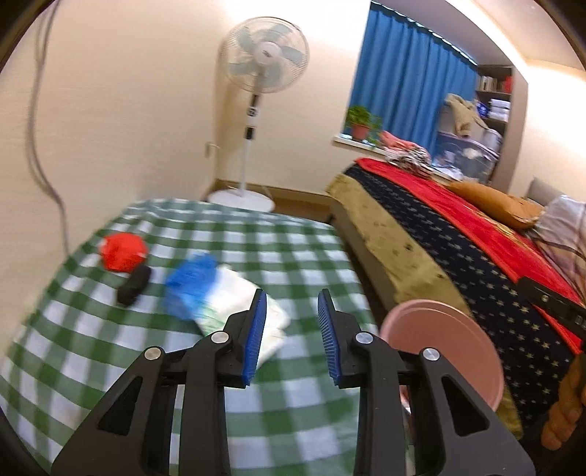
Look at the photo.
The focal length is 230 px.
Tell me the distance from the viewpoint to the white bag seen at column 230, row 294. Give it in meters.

The camera is 0.249 meters from the white bag seen at column 230, row 294.

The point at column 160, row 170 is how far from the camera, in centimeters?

Maybe 56.9 centimeters.

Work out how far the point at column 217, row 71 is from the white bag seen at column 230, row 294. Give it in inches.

I'd say 43.9 inches.

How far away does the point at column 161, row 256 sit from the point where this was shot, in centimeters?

About 31.0 centimeters.

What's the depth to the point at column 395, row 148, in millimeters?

It's 1514 millimeters away.

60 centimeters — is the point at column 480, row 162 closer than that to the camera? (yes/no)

No.

